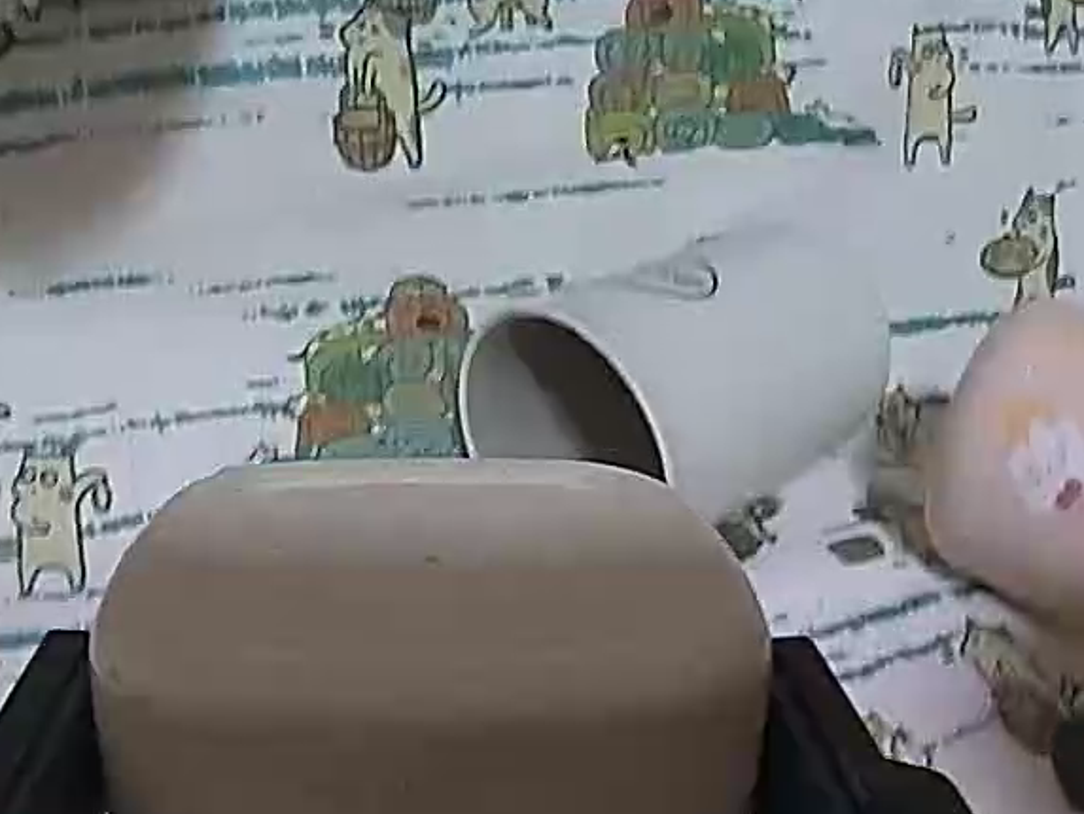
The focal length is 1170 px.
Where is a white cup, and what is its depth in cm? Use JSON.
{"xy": [712, 371], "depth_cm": 29.1}
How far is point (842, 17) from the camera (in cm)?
36.3
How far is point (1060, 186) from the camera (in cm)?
40.2
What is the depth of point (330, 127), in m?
0.34
